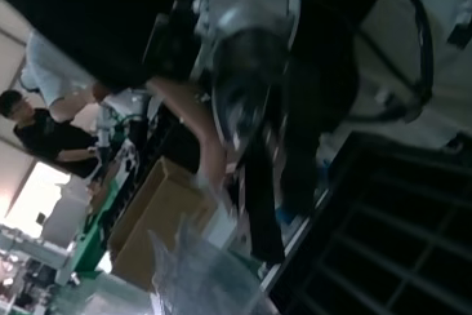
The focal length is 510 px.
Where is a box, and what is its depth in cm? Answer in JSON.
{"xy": [169, 196], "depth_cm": 129.8}
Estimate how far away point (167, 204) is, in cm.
130.4
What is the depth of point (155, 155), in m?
1.625
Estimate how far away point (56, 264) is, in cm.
686.5
